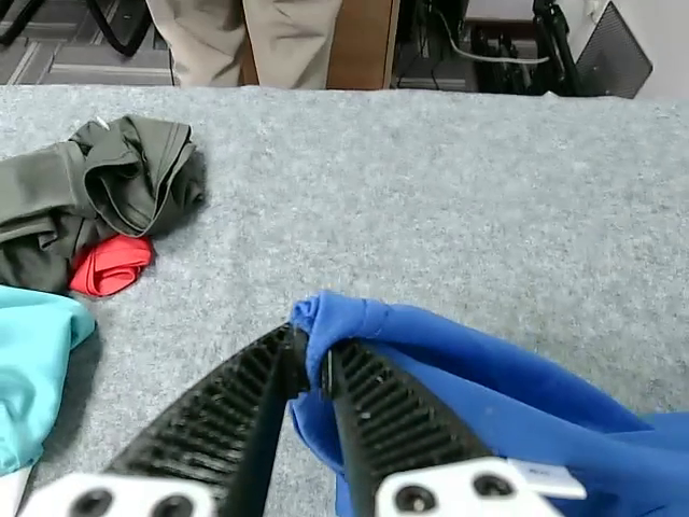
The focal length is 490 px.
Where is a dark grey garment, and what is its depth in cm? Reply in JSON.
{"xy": [125, 178], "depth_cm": 45.0}
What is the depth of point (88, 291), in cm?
44.1
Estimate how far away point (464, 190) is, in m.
0.491
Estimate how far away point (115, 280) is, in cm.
45.4
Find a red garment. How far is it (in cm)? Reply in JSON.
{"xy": [115, 263], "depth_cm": 44.9}
